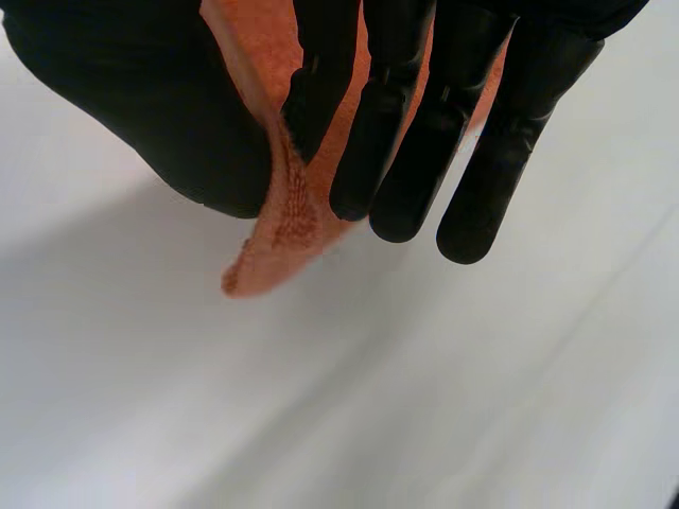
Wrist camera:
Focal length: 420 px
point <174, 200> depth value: 0.22 m.
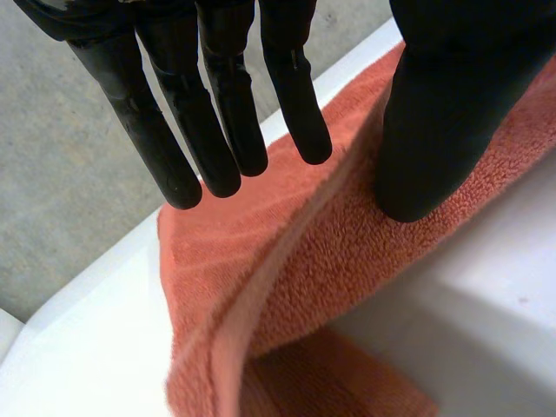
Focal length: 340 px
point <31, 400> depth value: 0.31 m.
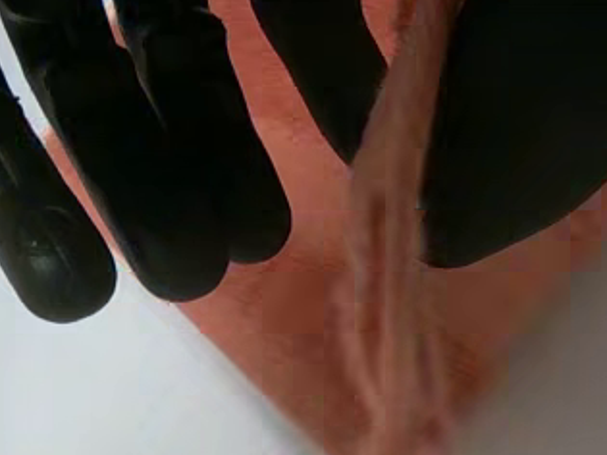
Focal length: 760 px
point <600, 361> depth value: 0.17 m.
